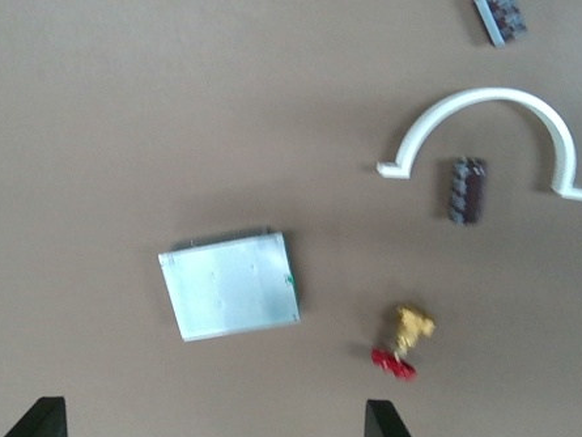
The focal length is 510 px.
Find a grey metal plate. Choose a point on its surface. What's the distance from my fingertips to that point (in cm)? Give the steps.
Where the fingertips would meet: at (215, 427), depth ≈ 16.4 cm
Grey metal plate: at (230, 288), depth ≈ 52.7 cm
Forward = object depth - fingertip depth = 52.7 - 16.4 = 36.3 cm
Right of the fingertips ≈ -0.7 cm
Down from the fingertips ≈ -0.8 cm
Distance = √(forward² + right² + down²) = √(36.3² + (-0.7)² + (-0.8)²) = 36.3 cm
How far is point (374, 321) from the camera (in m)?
0.57
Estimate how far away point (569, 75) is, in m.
0.47
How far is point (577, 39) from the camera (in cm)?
46.3
